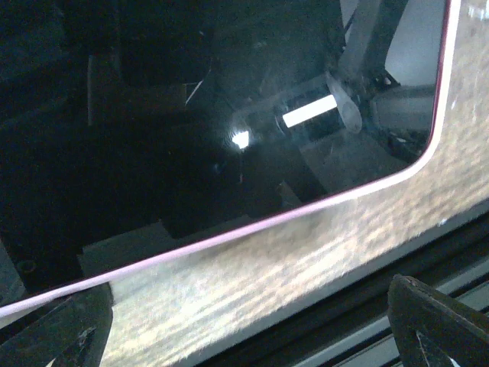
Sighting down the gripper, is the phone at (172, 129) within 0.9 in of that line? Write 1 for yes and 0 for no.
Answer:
0
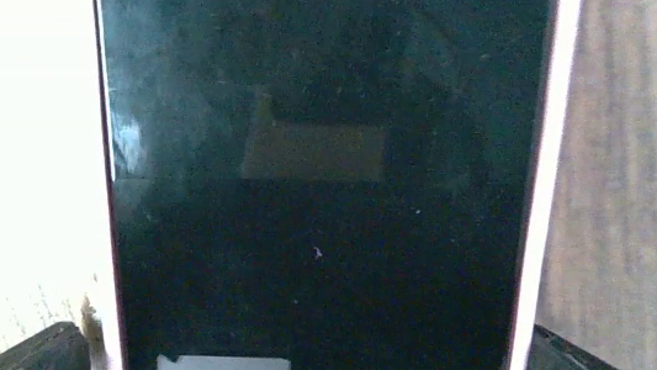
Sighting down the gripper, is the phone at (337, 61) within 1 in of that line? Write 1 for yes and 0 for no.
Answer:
0
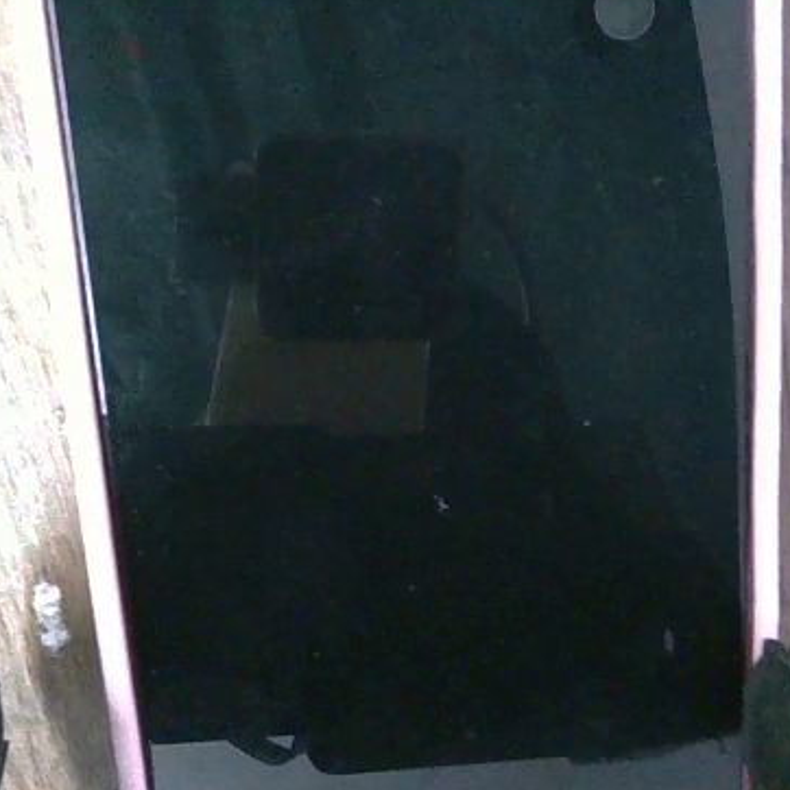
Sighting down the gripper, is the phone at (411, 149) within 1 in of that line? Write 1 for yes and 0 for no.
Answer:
0
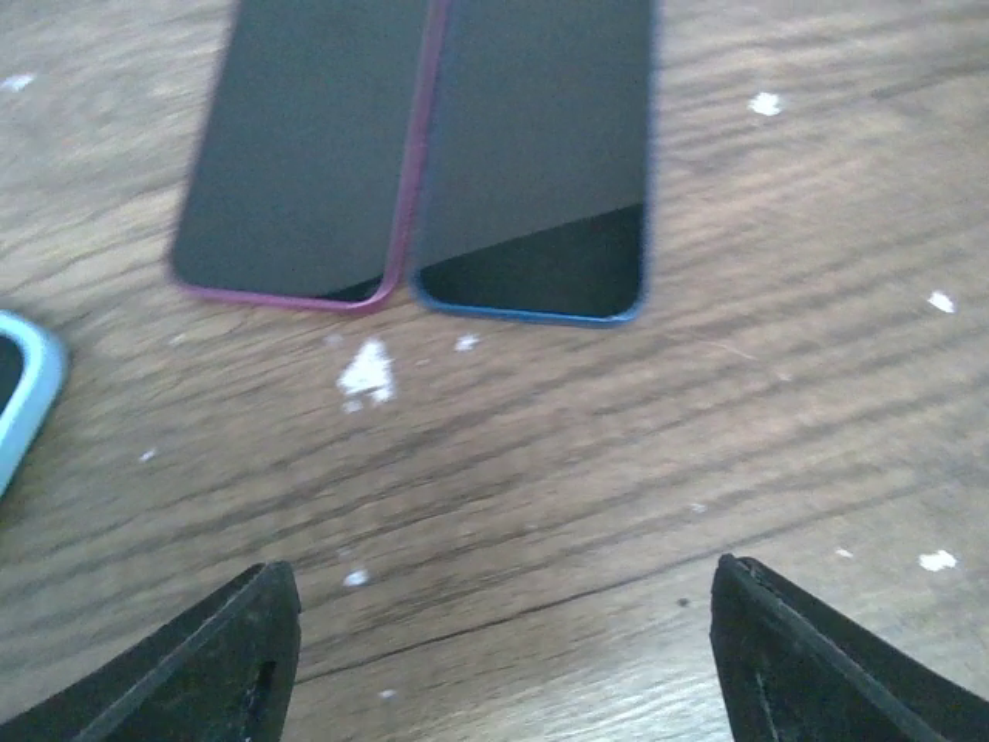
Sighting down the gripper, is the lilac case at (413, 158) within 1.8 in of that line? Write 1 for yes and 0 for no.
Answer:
0
